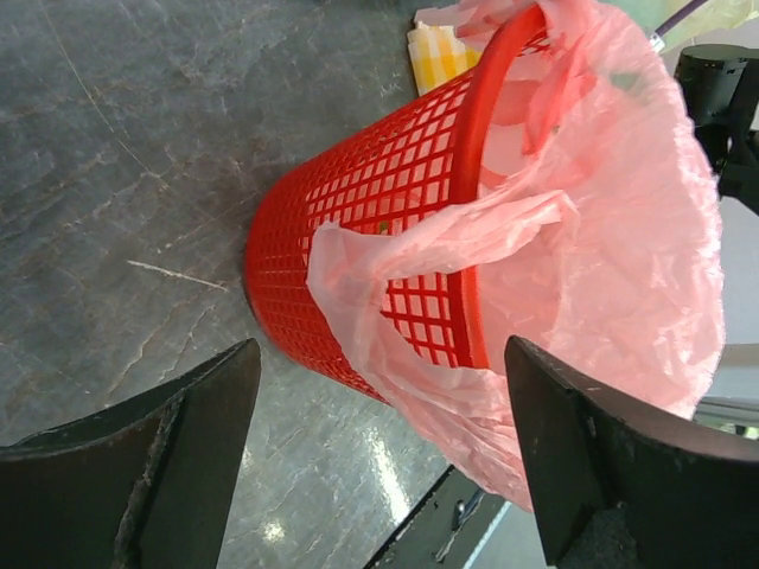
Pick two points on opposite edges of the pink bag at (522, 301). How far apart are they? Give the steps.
True span ≈ 16.2 cm
Edge pixels: (409, 419), (690, 128)
Span in pixels = √((690 - 409)² + (419 - 128)²) = 405 px
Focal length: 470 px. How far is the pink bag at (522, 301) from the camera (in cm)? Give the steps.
Depth = focal length · true span / span in pixels = 470 · 16.2 / 405 = 18.8 cm
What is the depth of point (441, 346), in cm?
18.1
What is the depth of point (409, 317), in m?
0.196
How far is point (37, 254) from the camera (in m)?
0.250
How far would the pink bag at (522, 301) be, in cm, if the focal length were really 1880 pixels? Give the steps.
Depth = focal length · true span / span in pixels = 1880 · 16.2 / 405 = 75.2 cm
